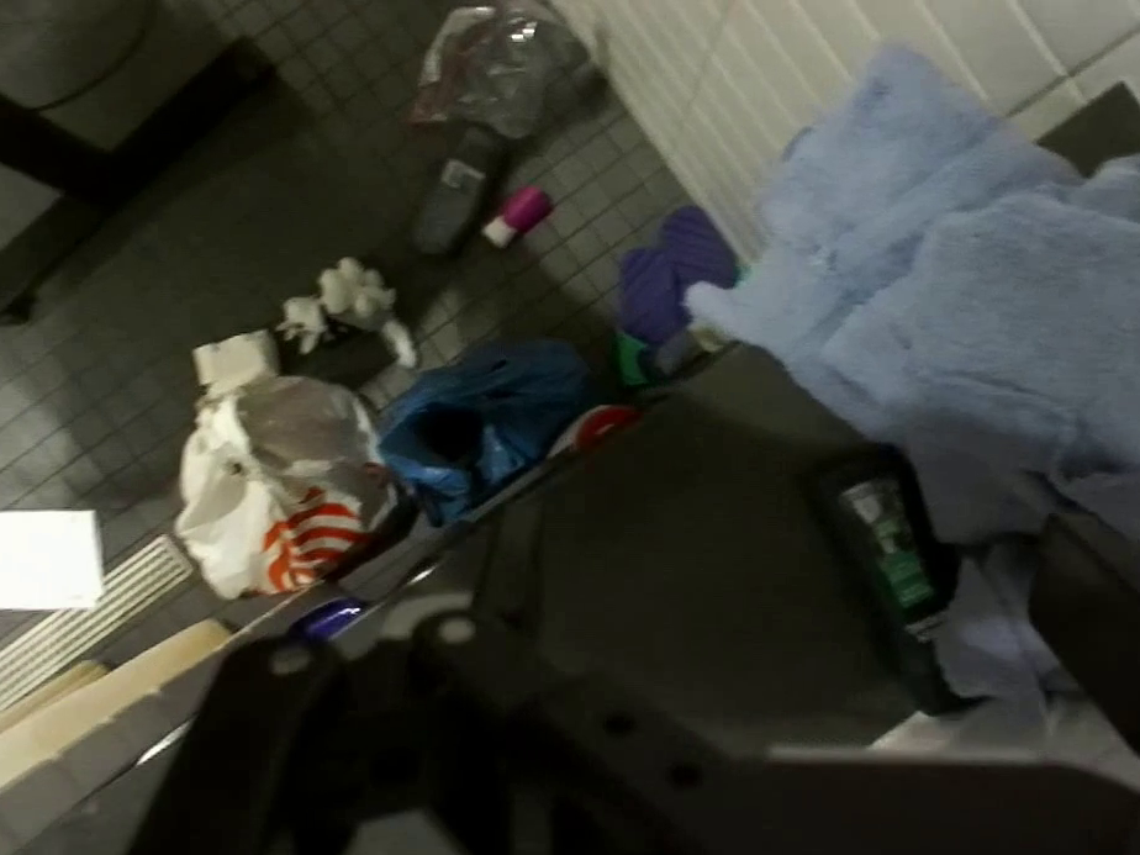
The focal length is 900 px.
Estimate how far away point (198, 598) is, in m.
1.403
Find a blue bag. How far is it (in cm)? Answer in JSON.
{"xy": [473, 423], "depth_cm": 122.0}
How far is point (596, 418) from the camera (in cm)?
91.9
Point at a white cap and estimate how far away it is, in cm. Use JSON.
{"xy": [501, 232], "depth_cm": 137.4}
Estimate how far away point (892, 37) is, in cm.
66.5
